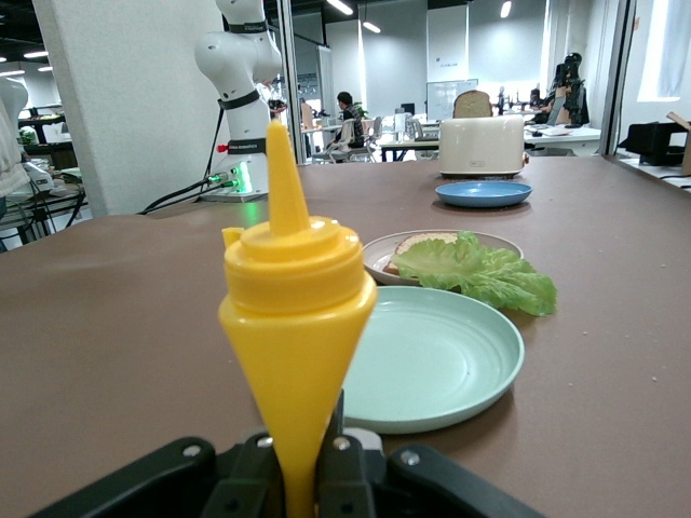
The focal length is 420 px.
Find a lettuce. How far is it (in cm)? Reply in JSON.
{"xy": [492, 275], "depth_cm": 43.5}
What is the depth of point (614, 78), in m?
1.368
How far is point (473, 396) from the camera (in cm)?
28.7
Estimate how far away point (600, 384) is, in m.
0.301
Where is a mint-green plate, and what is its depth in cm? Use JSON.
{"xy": [439, 355], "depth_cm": 34.3}
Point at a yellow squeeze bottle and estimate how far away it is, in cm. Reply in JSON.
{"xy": [296, 308], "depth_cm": 11.2}
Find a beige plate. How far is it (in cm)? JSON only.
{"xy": [378, 253], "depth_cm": 56.5}
